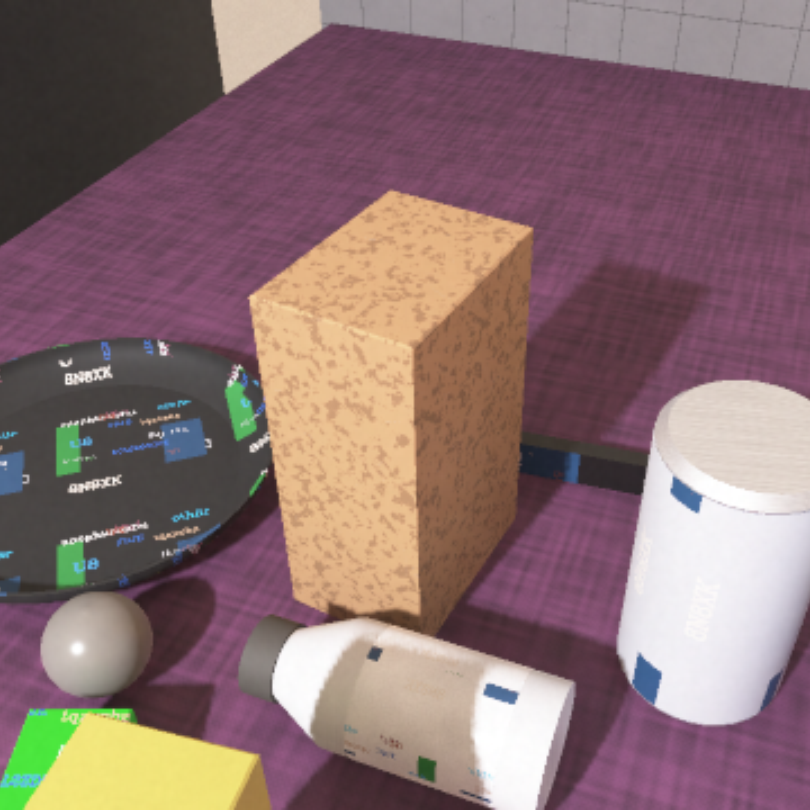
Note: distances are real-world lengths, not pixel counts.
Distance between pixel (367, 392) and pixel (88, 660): 14.7 centimeters
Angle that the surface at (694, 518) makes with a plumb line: 0°
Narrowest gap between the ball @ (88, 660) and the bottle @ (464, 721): 4.2 centimeters
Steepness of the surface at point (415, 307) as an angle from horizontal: 0°
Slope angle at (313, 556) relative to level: 90°
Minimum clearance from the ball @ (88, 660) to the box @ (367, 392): 5.8 centimeters
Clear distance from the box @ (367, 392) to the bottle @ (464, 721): 1.2 centimeters
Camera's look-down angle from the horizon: 39°
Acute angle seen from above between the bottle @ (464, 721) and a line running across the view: 23°
